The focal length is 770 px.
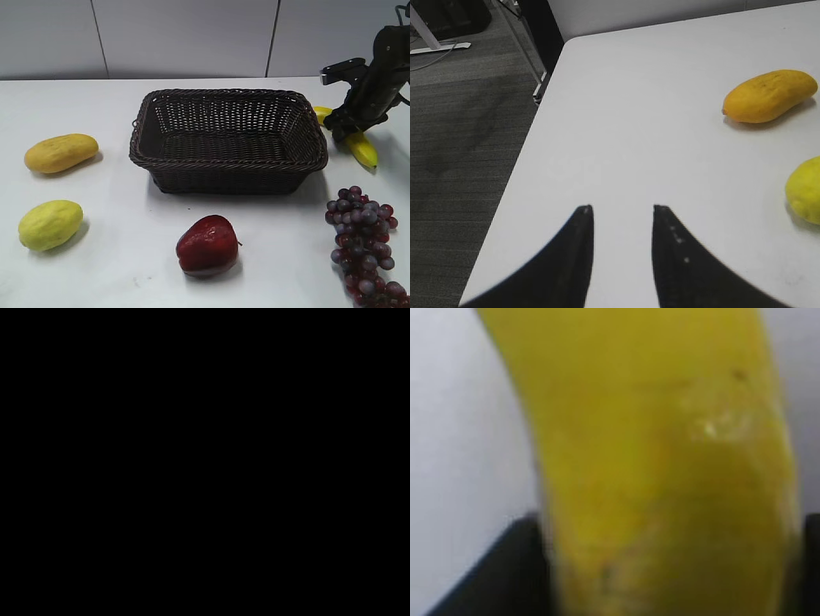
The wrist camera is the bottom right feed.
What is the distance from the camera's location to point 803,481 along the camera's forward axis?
0.111m

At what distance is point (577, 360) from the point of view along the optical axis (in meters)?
0.086

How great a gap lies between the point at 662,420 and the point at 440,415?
3.6 centimetres

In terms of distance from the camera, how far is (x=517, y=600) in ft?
0.322

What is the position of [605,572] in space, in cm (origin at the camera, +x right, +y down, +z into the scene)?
(-0.1, 1.3, 9.3)

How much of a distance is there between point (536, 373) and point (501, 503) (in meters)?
0.029

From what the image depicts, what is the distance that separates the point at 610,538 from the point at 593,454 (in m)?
0.010

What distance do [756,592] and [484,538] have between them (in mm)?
41

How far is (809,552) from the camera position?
10.6cm

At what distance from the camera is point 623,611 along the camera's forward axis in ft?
0.308

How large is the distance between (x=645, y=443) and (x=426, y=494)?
37 millimetres

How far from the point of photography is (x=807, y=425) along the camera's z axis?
10.9 cm

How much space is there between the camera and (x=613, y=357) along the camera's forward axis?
85 millimetres

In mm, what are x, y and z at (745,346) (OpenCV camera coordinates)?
(15, -13, 87)

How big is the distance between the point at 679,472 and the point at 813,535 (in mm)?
32

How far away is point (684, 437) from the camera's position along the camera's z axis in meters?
0.087

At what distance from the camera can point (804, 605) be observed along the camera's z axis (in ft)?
0.351

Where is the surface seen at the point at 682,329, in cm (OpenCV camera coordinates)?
(0.7, -1.5, 8.5)
